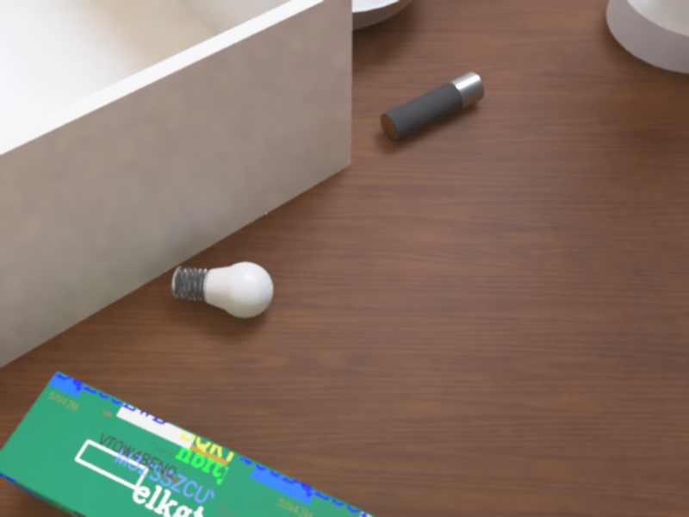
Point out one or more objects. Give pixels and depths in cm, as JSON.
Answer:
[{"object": "battery", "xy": [431, 107], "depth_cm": 40.1}]

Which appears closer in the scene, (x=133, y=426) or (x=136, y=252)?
(x=133, y=426)

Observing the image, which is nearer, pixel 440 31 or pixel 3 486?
pixel 3 486

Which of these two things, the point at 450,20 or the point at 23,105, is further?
the point at 450,20

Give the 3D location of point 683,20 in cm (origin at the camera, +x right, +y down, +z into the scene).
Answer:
(20.6, -14.5, 41.4)

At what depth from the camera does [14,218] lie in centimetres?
27.2

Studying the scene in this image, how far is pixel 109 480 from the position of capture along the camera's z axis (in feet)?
0.863

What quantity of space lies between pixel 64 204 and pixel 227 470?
0.128 metres

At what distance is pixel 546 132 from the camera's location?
41.3 centimetres

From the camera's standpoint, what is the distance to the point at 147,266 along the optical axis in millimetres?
348

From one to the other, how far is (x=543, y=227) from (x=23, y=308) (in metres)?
0.268

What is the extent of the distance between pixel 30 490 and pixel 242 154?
172mm

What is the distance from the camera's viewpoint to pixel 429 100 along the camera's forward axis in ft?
1.319

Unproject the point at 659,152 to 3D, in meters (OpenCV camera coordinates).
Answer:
(0.187, -0.063, 0.404)

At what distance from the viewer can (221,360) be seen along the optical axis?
33.4cm

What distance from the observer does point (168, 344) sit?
0.338 m

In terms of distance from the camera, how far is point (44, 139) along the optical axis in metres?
0.254

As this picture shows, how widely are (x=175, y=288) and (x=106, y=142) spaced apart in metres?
0.087
